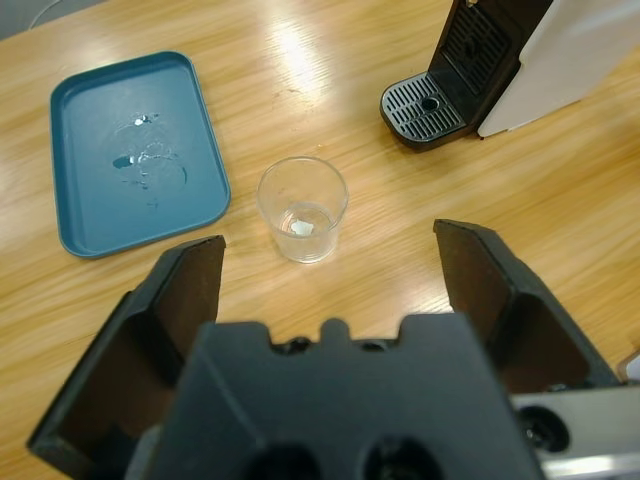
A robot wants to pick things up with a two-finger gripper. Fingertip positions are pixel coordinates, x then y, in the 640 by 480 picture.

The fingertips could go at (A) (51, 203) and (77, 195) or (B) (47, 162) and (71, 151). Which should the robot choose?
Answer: B

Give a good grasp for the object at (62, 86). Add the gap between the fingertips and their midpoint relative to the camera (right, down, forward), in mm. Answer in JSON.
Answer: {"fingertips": [[47, 173], [73, 165]], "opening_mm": 29, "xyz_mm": [-289, -98, 317]}

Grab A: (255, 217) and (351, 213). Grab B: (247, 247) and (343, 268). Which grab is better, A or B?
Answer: A

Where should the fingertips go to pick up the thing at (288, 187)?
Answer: [[251, 214], [354, 206]]

